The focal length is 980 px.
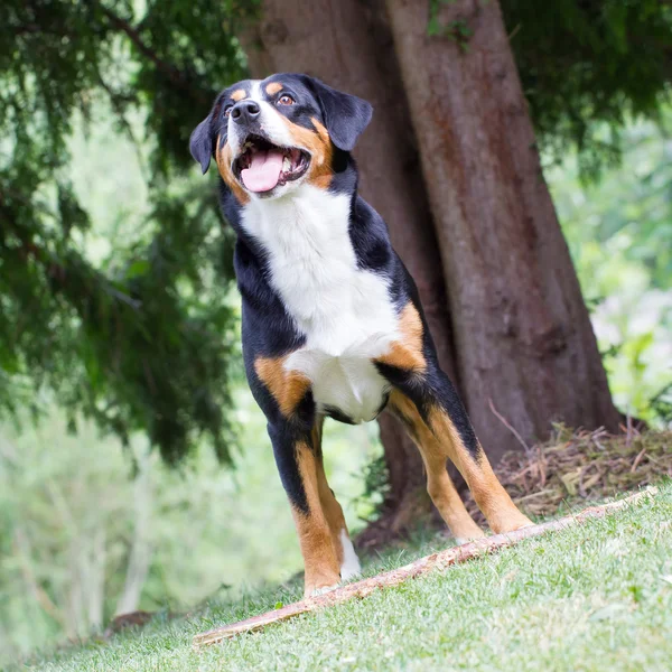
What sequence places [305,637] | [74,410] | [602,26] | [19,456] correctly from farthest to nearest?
[19,456] → [74,410] → [602,26] → [305,637]

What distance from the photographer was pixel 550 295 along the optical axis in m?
5.60

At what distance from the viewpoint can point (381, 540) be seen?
19.8 ft

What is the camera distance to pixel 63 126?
6.64 meters

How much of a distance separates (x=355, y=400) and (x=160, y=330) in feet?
10.2

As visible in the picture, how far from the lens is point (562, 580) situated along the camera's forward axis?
112 inches

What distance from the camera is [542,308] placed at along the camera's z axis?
220 inches

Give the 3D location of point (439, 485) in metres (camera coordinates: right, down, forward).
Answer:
(0.51, 0.74, 4.81)

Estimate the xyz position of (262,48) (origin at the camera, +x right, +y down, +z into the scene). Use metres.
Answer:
(-0.44, -1.73, 5.88)

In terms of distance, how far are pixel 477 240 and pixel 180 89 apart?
2.63 meters

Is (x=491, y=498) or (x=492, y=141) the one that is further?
(x=492, y=141)

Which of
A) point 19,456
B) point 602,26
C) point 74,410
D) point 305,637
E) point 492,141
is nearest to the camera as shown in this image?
point 305,637

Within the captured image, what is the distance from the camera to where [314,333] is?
13.9ft

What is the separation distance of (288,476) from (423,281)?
1.99 metres

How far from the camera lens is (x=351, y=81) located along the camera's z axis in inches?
231

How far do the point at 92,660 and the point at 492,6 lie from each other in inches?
162

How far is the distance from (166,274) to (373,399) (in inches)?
129

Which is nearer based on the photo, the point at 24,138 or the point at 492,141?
the point at 492,141

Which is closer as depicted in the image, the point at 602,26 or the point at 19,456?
the point at 602,26

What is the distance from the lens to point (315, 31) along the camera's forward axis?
579 cm

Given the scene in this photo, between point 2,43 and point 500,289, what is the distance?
364 cm

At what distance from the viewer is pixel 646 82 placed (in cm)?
669

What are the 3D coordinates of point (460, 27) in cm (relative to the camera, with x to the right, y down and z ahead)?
(70, -173, 548)
